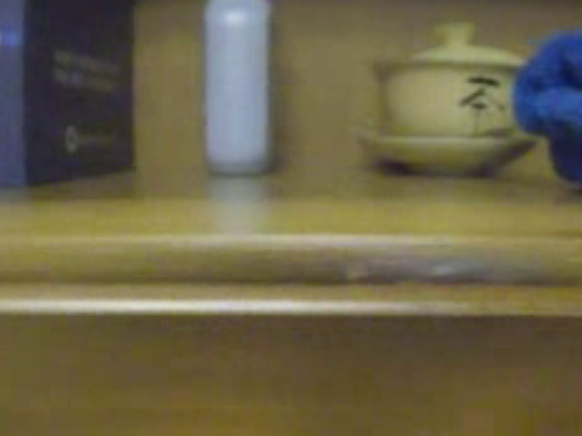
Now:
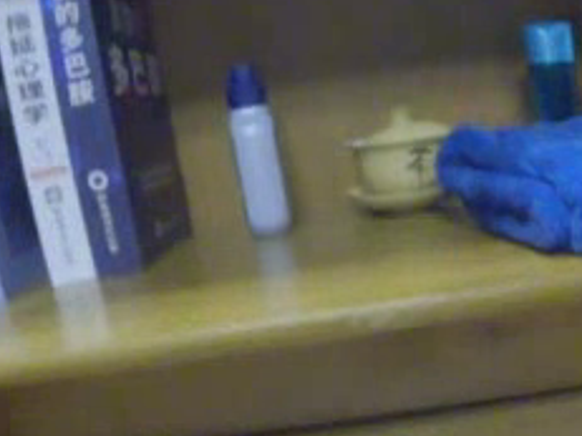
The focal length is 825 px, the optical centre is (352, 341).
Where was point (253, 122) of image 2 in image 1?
[241, 7]
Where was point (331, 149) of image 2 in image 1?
[345, 72]
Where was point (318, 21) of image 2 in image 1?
out of view
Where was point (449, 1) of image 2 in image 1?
out of view
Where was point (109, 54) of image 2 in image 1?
out of view
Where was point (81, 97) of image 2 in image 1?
out of view
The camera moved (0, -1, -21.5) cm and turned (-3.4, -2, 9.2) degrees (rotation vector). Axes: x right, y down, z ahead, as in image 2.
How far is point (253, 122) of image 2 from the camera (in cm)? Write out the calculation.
Match in image 1: (241, 7)
Lens distortion: too large to triangulate
Depth by eye ≈ 56.2 cm
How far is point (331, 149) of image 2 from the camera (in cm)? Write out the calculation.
Match in image 1: (345, 72)
Lens distortion: too large to triangulate
Depth by eye ≈ 66.9 cm
